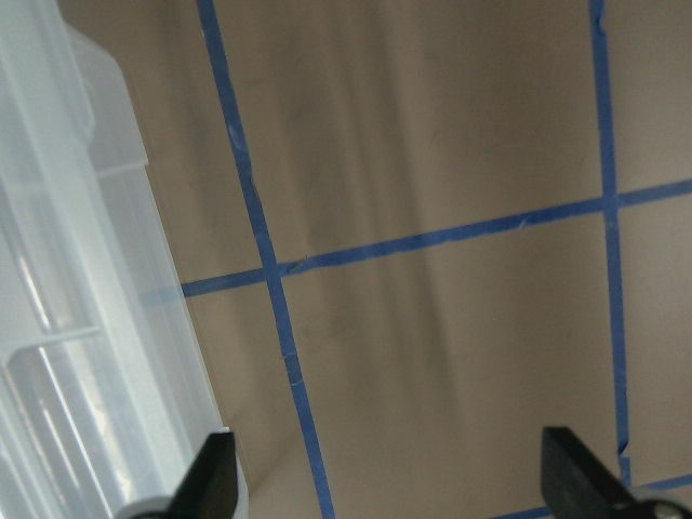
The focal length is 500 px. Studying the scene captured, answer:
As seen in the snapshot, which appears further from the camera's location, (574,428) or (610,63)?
(574,428)

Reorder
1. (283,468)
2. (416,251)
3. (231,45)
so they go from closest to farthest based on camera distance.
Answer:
(231,45) → (416,251) → (283,468)

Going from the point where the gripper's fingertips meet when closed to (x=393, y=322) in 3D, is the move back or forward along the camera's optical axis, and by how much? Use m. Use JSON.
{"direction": "forward", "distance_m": 0.197}

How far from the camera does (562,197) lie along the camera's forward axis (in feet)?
1.125

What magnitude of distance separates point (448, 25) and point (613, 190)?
0.158 meters

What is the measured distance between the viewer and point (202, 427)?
0.363 metres

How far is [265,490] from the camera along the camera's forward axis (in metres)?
0.383

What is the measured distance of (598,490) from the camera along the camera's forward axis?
111mm

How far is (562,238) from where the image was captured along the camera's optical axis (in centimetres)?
35.0

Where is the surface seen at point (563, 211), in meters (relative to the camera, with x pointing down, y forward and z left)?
(-0.033, 0.345, -0.148)

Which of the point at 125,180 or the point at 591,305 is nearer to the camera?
the point at 125,180

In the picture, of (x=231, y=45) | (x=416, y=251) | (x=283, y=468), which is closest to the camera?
(x=231, y=45)

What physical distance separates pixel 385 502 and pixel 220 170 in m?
0.280

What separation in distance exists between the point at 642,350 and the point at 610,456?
0.299 feet

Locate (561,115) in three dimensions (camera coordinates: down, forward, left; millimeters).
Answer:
(-95, 330, -140)

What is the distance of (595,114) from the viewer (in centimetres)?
33.1

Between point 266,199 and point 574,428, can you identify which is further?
point 574,428

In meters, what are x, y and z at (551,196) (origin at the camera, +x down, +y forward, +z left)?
(-0.043, 0.342, -0.139)

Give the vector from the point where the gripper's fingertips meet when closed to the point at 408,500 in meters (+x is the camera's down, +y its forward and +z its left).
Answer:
(0.131, 0.234, -0.035)

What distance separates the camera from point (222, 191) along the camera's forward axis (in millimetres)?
327

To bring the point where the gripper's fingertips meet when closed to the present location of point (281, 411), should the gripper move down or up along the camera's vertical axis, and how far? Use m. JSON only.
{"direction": "down", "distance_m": 0.053}

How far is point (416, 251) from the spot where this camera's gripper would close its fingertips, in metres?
0.199

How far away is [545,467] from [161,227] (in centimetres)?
27.1

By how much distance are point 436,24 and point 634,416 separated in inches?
12.79

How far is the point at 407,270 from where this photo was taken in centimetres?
34.9

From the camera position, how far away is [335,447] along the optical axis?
378mm

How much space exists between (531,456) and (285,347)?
0.692 ft
